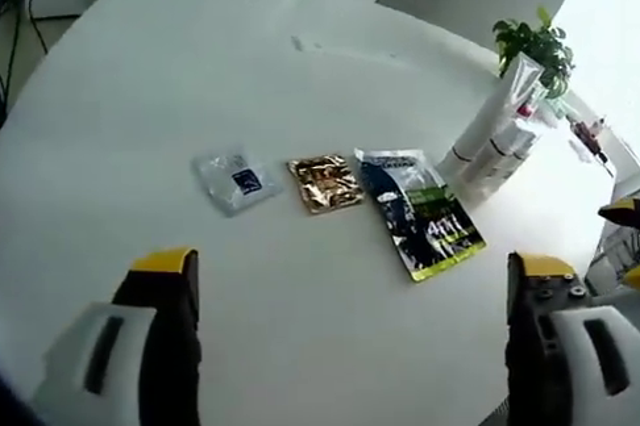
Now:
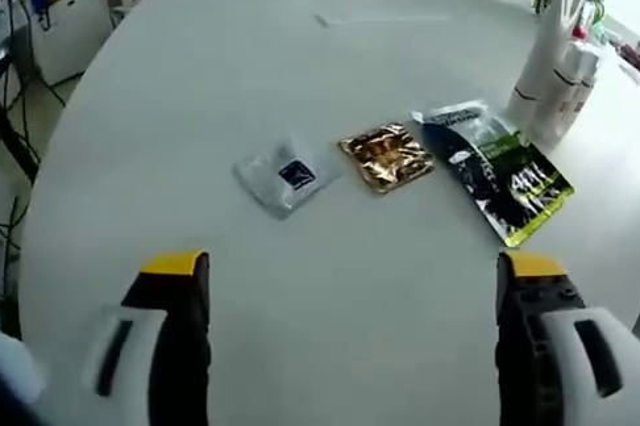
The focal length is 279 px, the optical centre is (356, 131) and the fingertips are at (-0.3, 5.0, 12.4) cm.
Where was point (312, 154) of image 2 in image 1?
[262, 167]
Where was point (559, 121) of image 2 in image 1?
[486, 183]
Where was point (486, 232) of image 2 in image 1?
[397, 265]
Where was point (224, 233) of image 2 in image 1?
[177, 221]
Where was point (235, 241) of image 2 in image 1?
[185, 228]
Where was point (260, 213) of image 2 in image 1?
[210, 209]
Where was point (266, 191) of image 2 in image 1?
[219, 190]
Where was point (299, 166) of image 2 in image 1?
[250, 174]
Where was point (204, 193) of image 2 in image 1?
[164, 180]
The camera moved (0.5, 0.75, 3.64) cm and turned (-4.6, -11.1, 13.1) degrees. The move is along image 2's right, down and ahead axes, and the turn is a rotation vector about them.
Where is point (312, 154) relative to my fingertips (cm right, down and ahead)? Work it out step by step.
Match in image 1: (262, 167)
Lens distortion: too large to triangulate
Estimated depth ≈ 22.7 cm
Right of the camera = (x - centre x) · depth / focal length = (312 - 356) · 22.7 / 279 = -3.6 cm
Down from the camera = (y - centre y) · depth / focal length = (154 - 131) · 22.7 / 279 = 1.9 cm
From the fingertips = (right, down, depth) - fingertips = (-3.6, 1.9, 22.7) - (-0.3, 5.0, 12.4) = (-3.3, -3.1, 10.3) cm
Between the fingers? no
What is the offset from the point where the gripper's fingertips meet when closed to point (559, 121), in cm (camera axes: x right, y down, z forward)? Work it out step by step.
Match in image 1: (486, 183)
Lens distortion: too large to triangulate
Estimated depth ≈ 25.1 cm
Right of the camera ≈ 22.6 cm
Down from the camera ≈ -1.2 cm
From the fingertips = (right, down, depth) - fingertips = (22.6, -1.2, 25.1) - (-0.3, 5.0, 12.4) = (22.9, -6.2, 12.7) cm
Between the fingers? no
